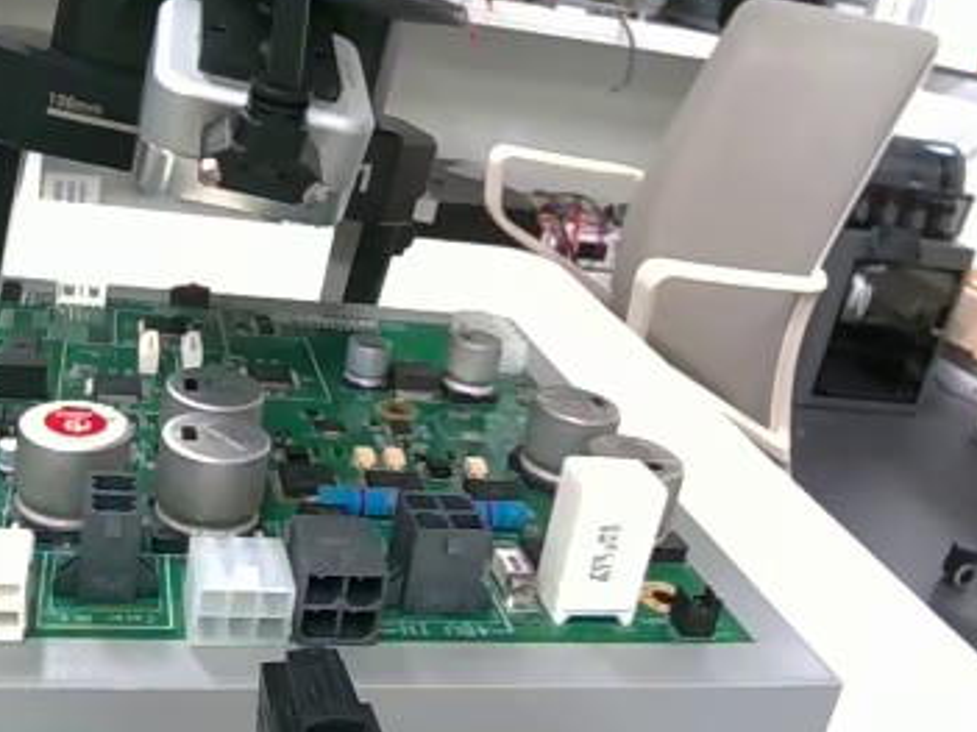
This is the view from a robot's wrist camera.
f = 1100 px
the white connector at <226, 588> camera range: 5.9 inches
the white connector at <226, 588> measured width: 0.6 inches
